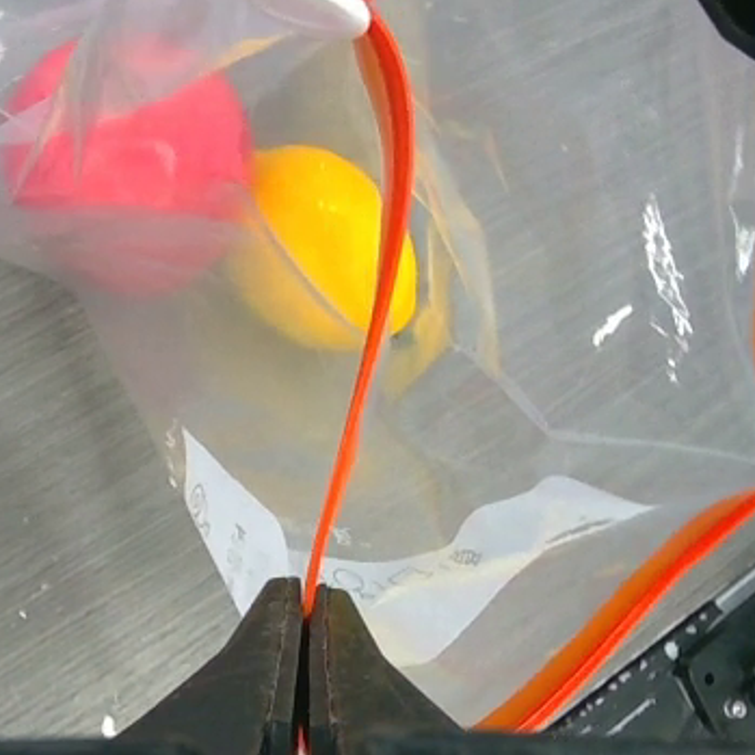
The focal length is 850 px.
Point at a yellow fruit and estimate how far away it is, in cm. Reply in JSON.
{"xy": [303, 271], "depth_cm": 32.2}
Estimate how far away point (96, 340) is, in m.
0.344
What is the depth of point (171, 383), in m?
0.354
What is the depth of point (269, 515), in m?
0.365
